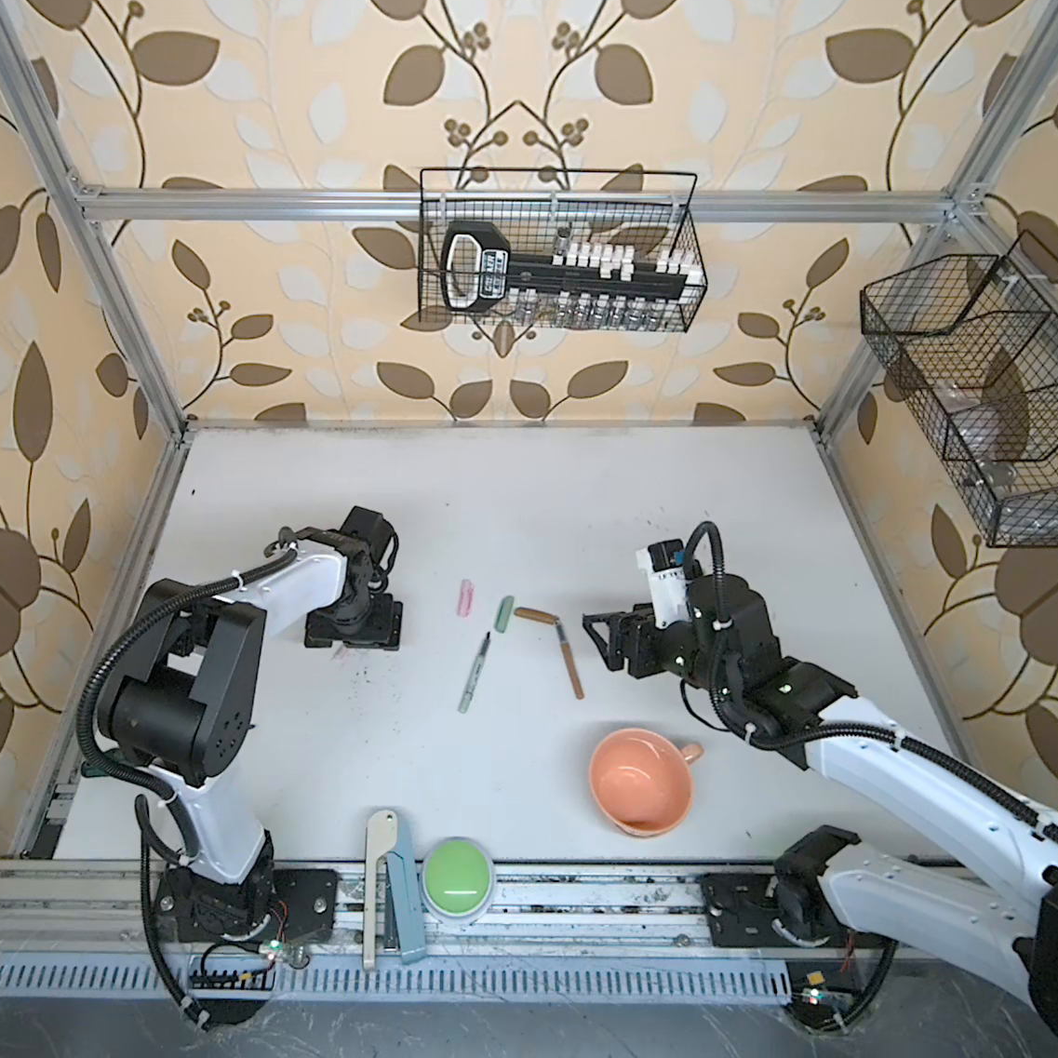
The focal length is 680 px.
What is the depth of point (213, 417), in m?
1.264
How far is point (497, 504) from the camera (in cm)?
111.0
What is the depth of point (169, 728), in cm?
48.8
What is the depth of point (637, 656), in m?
0.731
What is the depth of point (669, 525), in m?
1.089
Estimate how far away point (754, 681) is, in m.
0.632
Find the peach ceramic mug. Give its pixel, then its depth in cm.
(639, 780), 83.5 cm
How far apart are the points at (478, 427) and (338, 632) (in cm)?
54.2
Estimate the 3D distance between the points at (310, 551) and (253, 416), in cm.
66.0
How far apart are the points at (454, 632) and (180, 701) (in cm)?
52.4
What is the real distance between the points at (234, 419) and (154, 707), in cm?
84.4
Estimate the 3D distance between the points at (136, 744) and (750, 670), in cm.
52.0
